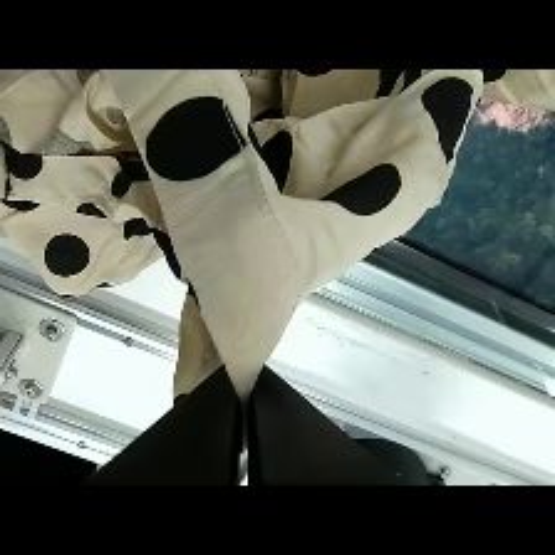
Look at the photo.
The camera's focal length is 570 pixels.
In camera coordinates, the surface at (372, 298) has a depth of 0.417 m.
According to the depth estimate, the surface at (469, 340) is 0.431 m from the camera.
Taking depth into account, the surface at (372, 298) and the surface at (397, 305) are 0.020 m apart.
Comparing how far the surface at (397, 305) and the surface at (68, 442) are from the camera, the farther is the surface at (68, 442).
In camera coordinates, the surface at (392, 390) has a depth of 0.459 m.
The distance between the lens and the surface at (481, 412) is 0.465 m.
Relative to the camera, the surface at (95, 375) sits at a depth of 0.476 m.
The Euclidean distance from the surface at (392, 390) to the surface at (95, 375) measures 0.245 m.
